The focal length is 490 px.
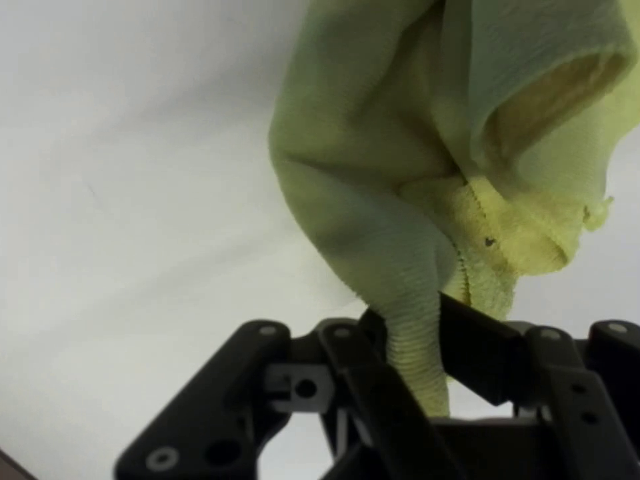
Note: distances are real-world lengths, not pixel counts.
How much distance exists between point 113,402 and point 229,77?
0.206m

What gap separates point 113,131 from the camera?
0.708ft

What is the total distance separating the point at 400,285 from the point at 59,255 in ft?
0.600

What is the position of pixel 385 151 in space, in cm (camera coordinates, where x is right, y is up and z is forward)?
(2.4, 3.3, 18.3)

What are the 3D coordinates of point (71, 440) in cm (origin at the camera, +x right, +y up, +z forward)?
(-15.7, -12.7, 30.8)

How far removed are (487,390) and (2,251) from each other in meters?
0.240

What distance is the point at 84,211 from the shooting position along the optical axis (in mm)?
234

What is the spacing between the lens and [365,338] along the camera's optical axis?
0.124m

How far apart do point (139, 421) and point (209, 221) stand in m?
0.148

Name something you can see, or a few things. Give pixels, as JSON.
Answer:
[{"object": "towel", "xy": [350, 193]}]

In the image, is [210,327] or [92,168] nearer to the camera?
[92,168]

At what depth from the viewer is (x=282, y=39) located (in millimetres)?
199

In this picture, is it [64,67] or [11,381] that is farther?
[11,381]

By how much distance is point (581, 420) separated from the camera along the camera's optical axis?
0.085 meters

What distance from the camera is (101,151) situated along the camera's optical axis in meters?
0.220

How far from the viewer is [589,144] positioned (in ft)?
0.533

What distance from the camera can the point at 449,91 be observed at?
0.176 m

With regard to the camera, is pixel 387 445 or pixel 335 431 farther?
pixel 335 431
